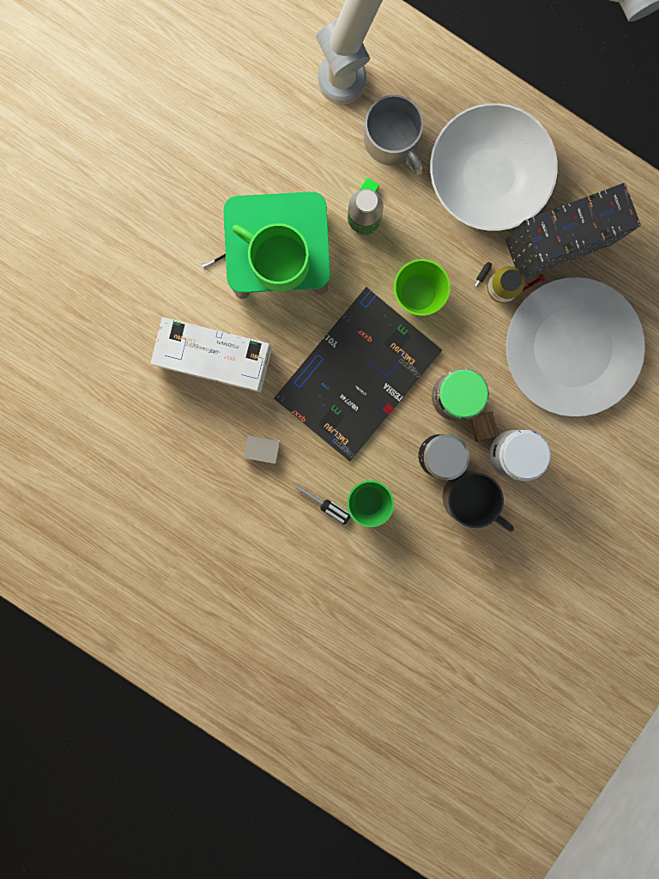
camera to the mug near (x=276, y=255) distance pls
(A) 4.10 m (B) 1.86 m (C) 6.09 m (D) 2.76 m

(B)

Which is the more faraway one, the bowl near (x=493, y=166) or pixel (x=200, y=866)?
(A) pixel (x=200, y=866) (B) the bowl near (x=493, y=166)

(A)

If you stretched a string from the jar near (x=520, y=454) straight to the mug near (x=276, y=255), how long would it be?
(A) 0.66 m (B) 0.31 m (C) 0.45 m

(C)

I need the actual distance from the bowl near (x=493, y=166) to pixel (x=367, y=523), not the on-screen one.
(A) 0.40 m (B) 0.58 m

(B)

